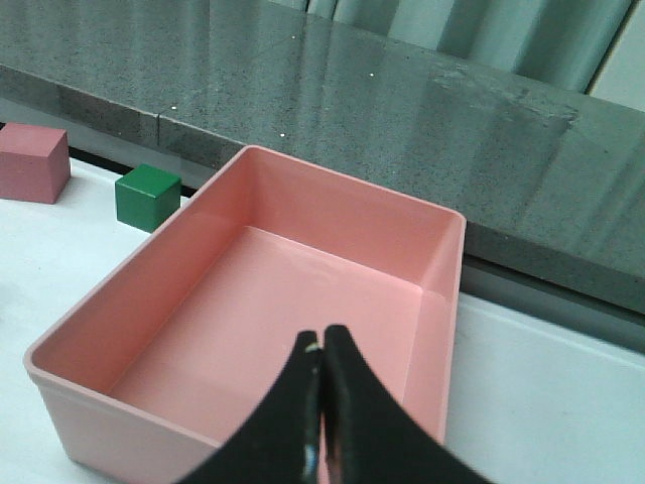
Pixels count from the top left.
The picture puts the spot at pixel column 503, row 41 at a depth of 103.6 centimeters.
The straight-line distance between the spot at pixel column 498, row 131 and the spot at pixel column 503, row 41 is 39.8 centimeters.
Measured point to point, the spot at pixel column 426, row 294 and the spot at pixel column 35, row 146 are 43.3 centimeters apart.
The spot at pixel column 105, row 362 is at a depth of 35.7 centimeters.
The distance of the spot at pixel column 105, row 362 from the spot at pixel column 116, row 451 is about 7.5 centimeters.
